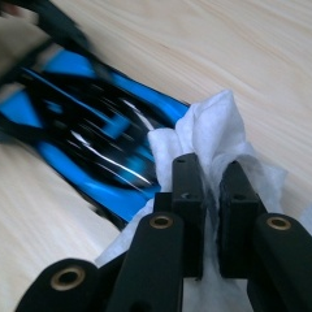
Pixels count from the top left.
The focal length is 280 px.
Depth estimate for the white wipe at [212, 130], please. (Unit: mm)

86 mm.

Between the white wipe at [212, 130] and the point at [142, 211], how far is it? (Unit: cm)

4 cm.

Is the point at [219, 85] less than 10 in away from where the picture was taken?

Yes.

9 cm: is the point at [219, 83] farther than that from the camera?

Yes.

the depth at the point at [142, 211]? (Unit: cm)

10 cm.

